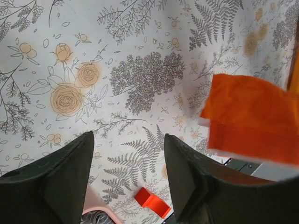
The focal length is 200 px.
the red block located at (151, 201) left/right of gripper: right
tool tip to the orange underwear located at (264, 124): 14 cm
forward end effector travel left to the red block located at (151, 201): 3 cm
